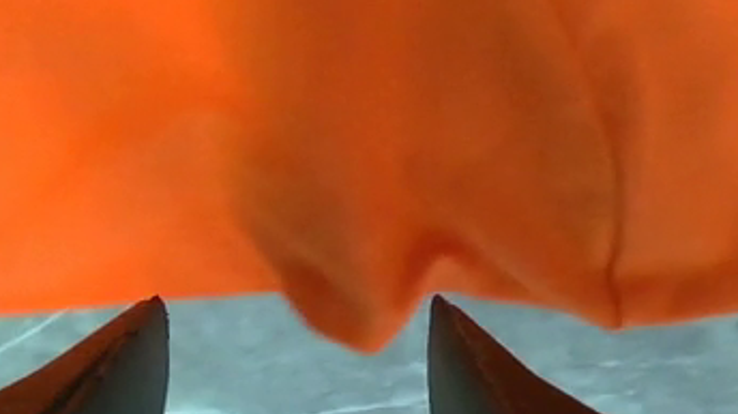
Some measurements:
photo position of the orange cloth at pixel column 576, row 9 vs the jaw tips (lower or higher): higher
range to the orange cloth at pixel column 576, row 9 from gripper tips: 0.074 meters
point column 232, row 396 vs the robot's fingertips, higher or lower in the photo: lower
